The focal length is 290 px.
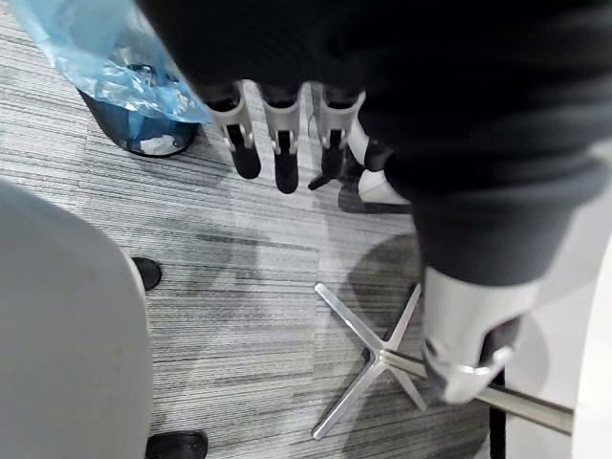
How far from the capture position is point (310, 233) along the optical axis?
67.8 centimetres

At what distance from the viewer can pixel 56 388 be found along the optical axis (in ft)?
0.387

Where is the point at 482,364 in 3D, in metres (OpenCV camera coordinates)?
(0.041, 0.031, 0.071)

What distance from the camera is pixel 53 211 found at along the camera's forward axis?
14.4 centimetres

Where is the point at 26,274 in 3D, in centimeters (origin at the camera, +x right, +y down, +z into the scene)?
(-11.8, 1.5, 11.8)

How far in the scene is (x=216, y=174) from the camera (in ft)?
1.942

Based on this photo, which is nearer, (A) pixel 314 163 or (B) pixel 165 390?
(B) pixel 165 390

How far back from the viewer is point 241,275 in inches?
23.46

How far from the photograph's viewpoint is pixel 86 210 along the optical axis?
48.7cm

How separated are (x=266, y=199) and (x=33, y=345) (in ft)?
1.769

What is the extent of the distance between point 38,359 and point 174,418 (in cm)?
51.0

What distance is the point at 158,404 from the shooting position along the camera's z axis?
50.9 centimetres

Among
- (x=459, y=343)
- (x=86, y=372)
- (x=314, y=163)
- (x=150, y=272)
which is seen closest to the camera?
(x=459, y=343)

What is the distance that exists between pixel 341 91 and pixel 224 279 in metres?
0.522

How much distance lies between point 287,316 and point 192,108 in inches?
17.62

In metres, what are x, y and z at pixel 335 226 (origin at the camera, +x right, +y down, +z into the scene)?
(0.050, -0.030, 0.711)

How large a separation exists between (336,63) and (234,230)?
56.7cm

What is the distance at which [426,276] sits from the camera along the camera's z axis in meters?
0.070

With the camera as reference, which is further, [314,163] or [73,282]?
[314,163]

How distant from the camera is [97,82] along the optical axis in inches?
11.62

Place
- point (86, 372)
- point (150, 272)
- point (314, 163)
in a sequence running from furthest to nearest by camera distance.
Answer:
point (314, 163), point (150, 272), point (86, 372)

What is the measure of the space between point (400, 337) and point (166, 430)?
0.512 m

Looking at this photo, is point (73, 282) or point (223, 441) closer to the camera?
point (73, 282)
